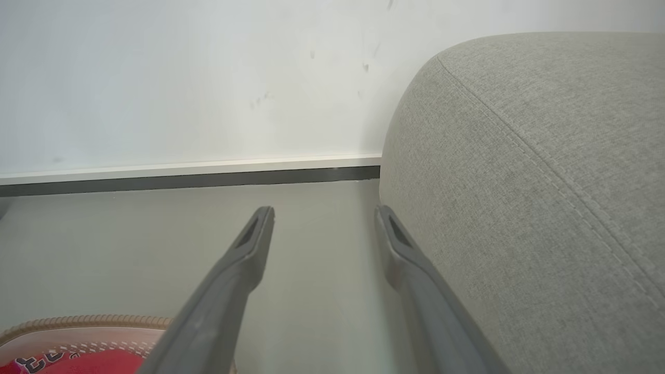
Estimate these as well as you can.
Can you estimate how far the point at (336,315) is from the point at (250,67)? In m, please. Answer in a sentence.
Answer:
Going straight from the point at (250,67) to the point at (336,315) covers 0.419 m.
Estimate the distance that separates the point at (57,351) and the point at (167,55). In m, please. Answer in a sentence.
Answer:
The estimated distance from the point at (167,55) to the point at (57,351) is 0.426 m.
So how far is the point at (428,110) from the point at (268,146)? In m, please. Answer in a sentence.
Answer:
Measured point to point, the point at (428,110) and the point at (268,146) are 0.350 m apart.
Give me the range from the camera to the point at (57,351). In m, please. Answer in a sentence.
Answer:
Looking through the camera, the point at (57,351) is about 0.261 m away.
For this image, determine the depth of the point at (67,206). In m, please. Answer in a sentence.
Answer:
The image puts the point at (67,206) at a depth of 0.553 m.
Compare the depth of the point at (428,110) and the point at (250,67). Which is farther? Answer in a sentence.
Answer:
Between the point at (428,110) and the point at (250,67), the object deeper in the scene is the point at (250,67).
the depth at the point at (167,55)? In m, please. Answer in a sentence.
Answer:
The image puts the point at (167,55) at a depth of 0.387 m.
Depth of the point at (268,146) from the viewer? In m, please. Answer in a sentence.
Answer:
In camera coordinates, the point at (268,146) has a depth of 0.511 m.
